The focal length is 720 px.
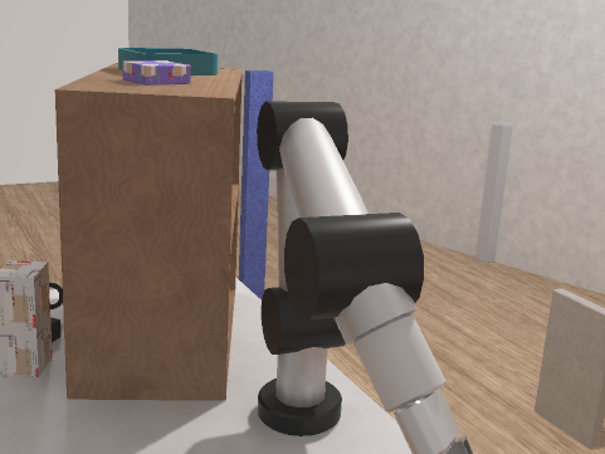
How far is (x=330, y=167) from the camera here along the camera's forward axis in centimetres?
88.5

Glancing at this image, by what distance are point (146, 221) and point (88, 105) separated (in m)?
0.19

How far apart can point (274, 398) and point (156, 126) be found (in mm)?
466

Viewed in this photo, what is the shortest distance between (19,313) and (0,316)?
32 mm

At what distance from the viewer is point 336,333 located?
111.0 centimetres

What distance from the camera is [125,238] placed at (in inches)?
44.24

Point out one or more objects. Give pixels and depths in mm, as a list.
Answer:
- box (23, 318): 1229 mm
- tray (196, 60): 1342 mm

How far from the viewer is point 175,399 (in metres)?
1.21

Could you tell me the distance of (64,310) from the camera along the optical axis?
1.15 meters

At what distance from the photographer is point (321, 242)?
68.8cm

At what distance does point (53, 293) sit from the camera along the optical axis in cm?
160.5

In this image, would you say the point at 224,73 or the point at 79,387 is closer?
the point at 79,387

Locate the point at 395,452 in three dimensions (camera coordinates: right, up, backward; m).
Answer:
(0.141, -0.341, -1.102)

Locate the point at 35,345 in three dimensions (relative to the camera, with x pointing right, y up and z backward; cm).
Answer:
(-45.1, -20.0, -124.3)

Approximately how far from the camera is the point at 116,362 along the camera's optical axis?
118.6cm

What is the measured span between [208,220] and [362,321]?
48.3 centimetres

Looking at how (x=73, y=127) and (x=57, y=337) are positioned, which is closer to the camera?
(x=73, y=127)
